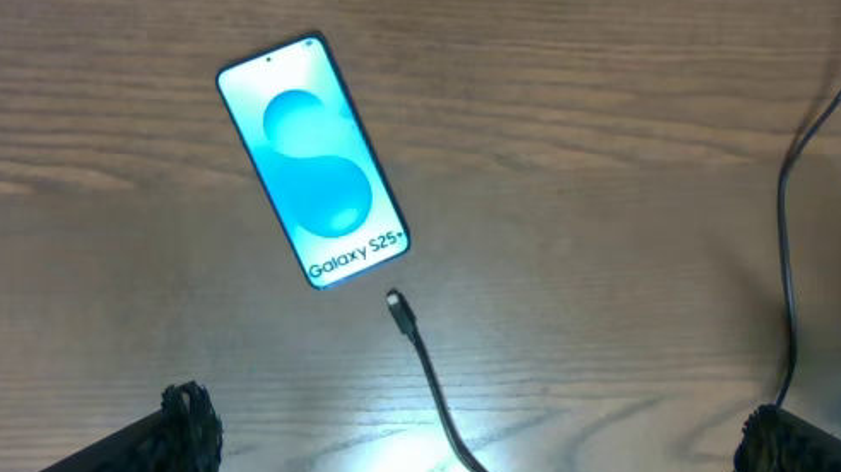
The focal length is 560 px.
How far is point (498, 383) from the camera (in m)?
0.41
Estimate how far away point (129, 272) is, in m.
0.36
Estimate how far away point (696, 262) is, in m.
0.43
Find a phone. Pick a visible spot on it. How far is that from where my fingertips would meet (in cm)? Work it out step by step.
Where the fingertips would meet: pixel (473, 440), depth ≈ 9.5 cm
Phone: pixel (282, 88), depth ≈ 36.0 cm
Ahead = object depth - fingertip depth = 36.0 - 9.5 = 26.5 cm
Right of the fingertips ≈ -12.7 cm
Down from the fingertips ≈ -13.5 cm
Total distance = √(ahead² + right² + down²) = √(26.5² + (-12.7)² + (-13.5)²) = 32.3 cm
